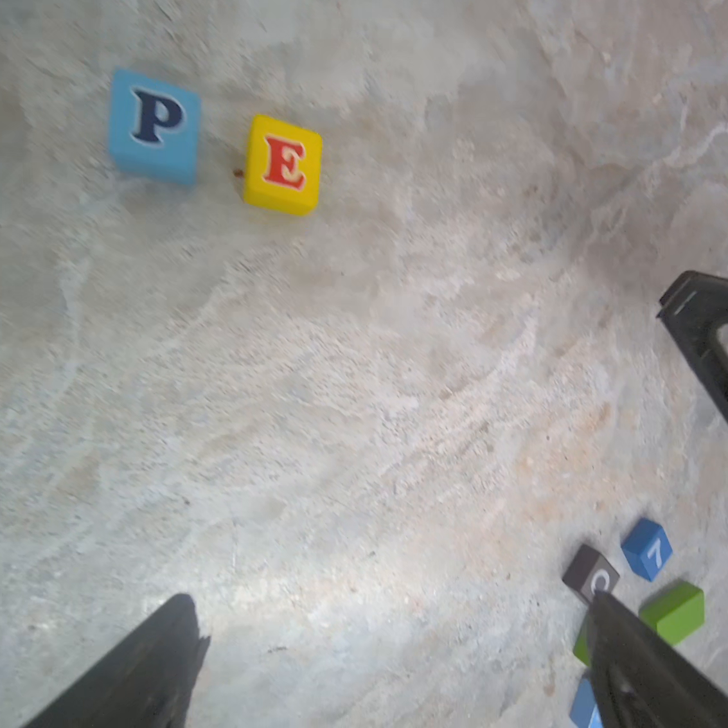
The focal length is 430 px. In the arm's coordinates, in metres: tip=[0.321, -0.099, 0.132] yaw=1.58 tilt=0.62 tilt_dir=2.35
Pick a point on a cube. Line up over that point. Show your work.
Cube: pixel (646, 547)
Going straight down, the gripper lands at: (277, 465)
Gap right in the picture ≈ 0.253 m
Gap up in the picture ≈ -0.084 m
Picture right, in the arm's axes = (cos(yaw), sin(yaw)) = (cos(1.58), sin(1.58)) = (-0.009, 1.000)
Picture up, in the arm's axes = (-sin(yaw), cos(yaw)) = (-1.000, -0.009)
Move = gap right · picture right + gap up · picture up = 0.253 · (-0.009, 1.000) + (-0.084) · (-1.000, -0.009) = (0.082, 0.254) m
New position = tip + move = (0.321, -0.099) + (0.082, 0.254) = (0.403, 0.155) m
Distance to move = √(0.082² + 0.254²) = 0.267 m
Already lined up (within 0.02 m)? 0.267 ≥ 0.02, so no
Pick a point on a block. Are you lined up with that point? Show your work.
Block: pixel (153, 110)
Going straight down, the gripper lands at: (277, 465)
Gap right in the picture ≈ -0.047 m
Gap up in the picture ≈ 0.131 m
Picture right, in the arm's axes = (cos(yaw), sin(yaw)) = (cos(1.58), sin(1.58)) = (-0.009, 1.000)
Picture up, in the arm's axes = (-sin(yaw), cos(yaw)) = (-1.000, -0.009)
Move = gap right · picture right + gap up · picture up = -0.047 · (-0.009, 1.000) + 0.131 · (-1.000, -0.009) = (-0.131, -0.048) m
New position = tip + move = (0.321, -0.099) + (-0.131, -0.048) = (0.190, -0.147) m
Distance to move = √((-0.131)² + (-0.048)²) = 0.140 m
Lined up (within 0.02 m)? 0.140 ≥ 0.02, so no
